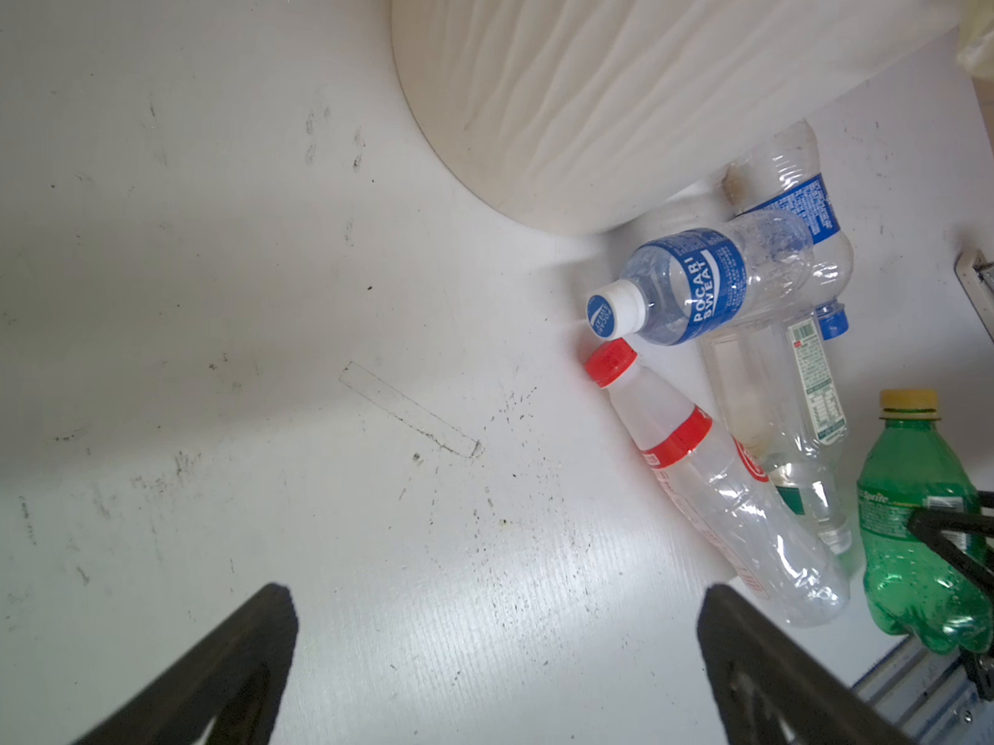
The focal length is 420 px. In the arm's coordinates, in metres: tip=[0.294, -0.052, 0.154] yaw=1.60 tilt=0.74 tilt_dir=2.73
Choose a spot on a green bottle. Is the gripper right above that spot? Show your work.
Green bottle: at (924, 601)
Spot straight below the gripper: (405, 521)
Error right in the picture ≈ 0.330 m
Error up in the picture ≈ -0.059 m
Picture right, in the arm's axes = (cos(yaw), sin(yaw)) = (cos(1.60), sin(1.60)) = (-0.029, 1.000)
Picture up, in the arm's axes = (-sin(yaw), cos(yaw)) = (-1.000, -0.029)
Move = error right * picture right + error up * picture up = 0.330 * (-0.029, 1.000) + (-0.059) * (-1.000, -0.029) = (0.049, 0.332) m
New position = tip + move = (0.294, -0.052) + (0.049, 0.332) = (0.343, 0.280) m
Length of the move = sqrt(0.049^2 + 0.332^2) = 0.336 m
Lined up (within 0.02 m)? 0.336 >= 0.02, so no
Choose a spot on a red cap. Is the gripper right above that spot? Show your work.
Red cap: at (614, 358)
Spot straight below the gripper: (405, 521)
Error right in the picture ≈ 0.117 m
Error up in the picture ≈ 0.085 m
Picture right, in the arm's axes = (cos(yaw), sin(yaw)) = (cos(1.60), sin(1.60)) = (-0.029, 1.000)
Picture up, in the arm's axes = (-sin(yaw), cos(yaw)) = (-1.000, -0.029)
Move = error right * picture right + error up * picture up = 0.117 * (-0.029, 1.000) + 0.085 * (-1.000, -0.029) = (-0.088, 0.115) m
New position = tip + move = (0.294, -0.052) + (-0.088, 0.115) = (0.206, 0.063) m
Length of the move = sqrt((-0.088)^2 + 0.115^2) = 0.145 m
Lined up (within 0.02 m)? 0.145 >= 0.02, so no
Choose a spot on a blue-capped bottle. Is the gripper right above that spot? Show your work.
Blue-capped bottle: at (701, 277)
Spot straight below the gripper: (405, 521)
Error right in the picture ≈ 0.151 m
Error up in the picture ≈ 0.124 m
Picture right, in the arm's axes = (cos(yaw), sin(yaw)) = (cos(1.60), sin(1.60)) = (-0.029, 1.000)
Picture up, in the arm's axes = (-sin(yaw), cos(yaw)) = (-1.000, -0.029)
Move = error right * picture right + error up * picture up = 0.151 * (-0.029, 1.000) + 0.124 * (-1.000, -0.029) = (-0.128, 0.147) m
New position = tip + move = (0.294, -0.052) + (-0.128, 0.147) = (0.166, 0.095) m
Length of the move = sqrt((-0.128)^2 + 0.147^2) = 0.195 m
Lined up (within 0.02 m)? 0.195 >= 0.02, so no
